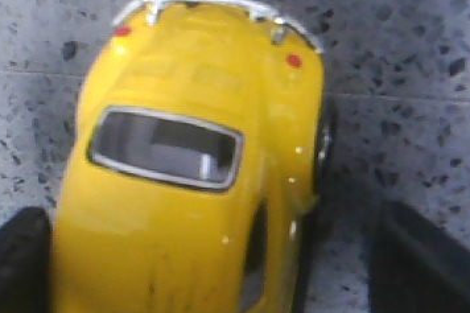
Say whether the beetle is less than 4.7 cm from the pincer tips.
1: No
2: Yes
2
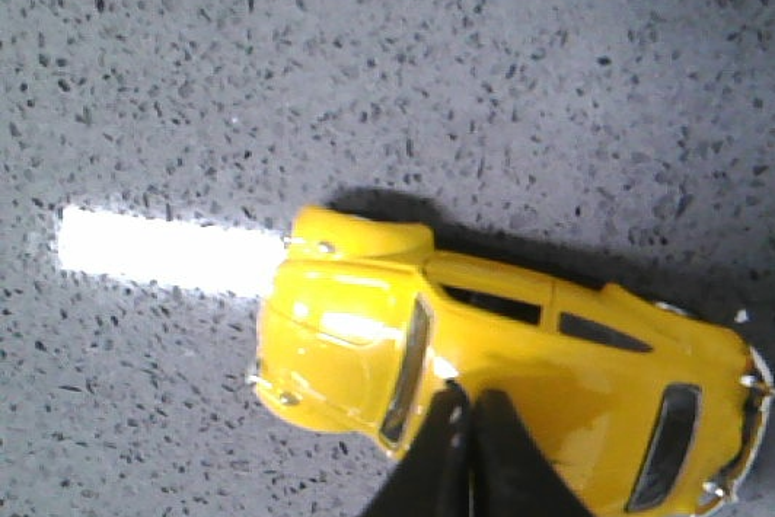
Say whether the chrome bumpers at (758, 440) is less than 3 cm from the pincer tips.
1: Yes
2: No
2
